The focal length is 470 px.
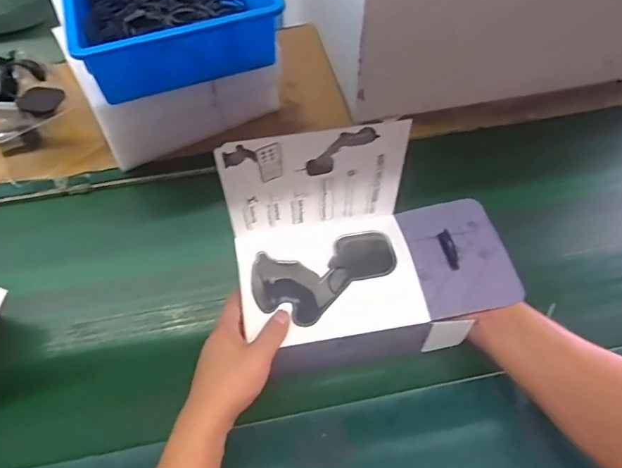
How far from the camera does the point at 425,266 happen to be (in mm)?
531

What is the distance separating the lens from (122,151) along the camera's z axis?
0.710 m

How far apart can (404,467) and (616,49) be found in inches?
33.50

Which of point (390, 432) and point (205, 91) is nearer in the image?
point (390, 432)

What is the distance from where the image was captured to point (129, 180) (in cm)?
73.3

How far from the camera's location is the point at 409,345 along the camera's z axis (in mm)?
550

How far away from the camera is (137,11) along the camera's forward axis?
712 millimetres

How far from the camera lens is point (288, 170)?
49.5 centimetres

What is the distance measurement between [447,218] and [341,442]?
28.5 centimetres

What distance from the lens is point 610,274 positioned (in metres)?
0.667

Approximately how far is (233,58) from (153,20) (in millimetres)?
171

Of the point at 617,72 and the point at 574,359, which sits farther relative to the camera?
the point at 617,72

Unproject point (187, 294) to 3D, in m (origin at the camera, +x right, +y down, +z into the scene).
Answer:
(-0.164, 0.081, 0.617)

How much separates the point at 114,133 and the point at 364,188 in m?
0.393

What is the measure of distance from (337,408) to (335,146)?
0.923ft

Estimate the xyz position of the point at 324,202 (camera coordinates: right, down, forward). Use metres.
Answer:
(0.015, -0.036, 0.548)

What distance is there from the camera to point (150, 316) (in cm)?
60.2

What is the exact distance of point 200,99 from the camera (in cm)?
72.2

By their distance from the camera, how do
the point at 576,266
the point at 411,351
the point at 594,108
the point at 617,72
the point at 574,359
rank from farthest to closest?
the point at 617,72
the point at 594,108
the point at 576,266
the point at 411,351
the point at 574,359

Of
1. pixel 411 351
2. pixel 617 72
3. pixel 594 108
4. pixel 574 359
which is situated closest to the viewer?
pixel 574 359

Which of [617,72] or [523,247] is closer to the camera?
[523,247]

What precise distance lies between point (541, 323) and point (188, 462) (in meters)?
0.368

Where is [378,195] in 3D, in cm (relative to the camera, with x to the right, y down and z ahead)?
(7.8, -4.4, 55.6)
